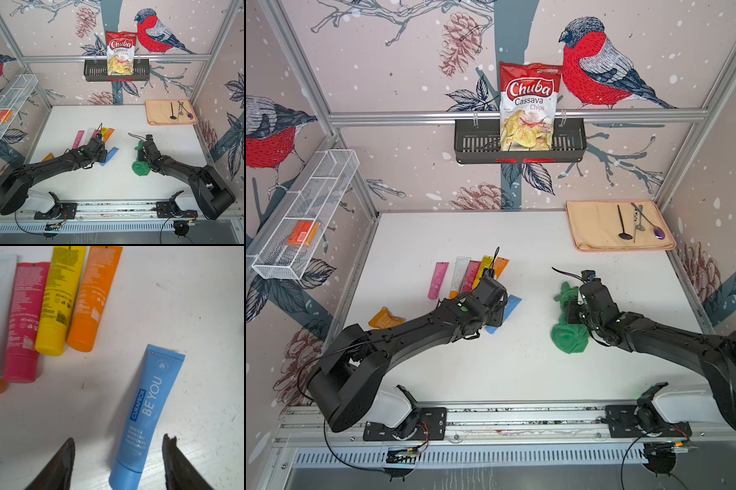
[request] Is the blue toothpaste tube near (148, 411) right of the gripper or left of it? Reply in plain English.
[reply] Pretty sure it's right.
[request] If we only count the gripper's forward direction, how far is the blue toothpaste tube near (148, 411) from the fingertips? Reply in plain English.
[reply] Roughly 45 mm.
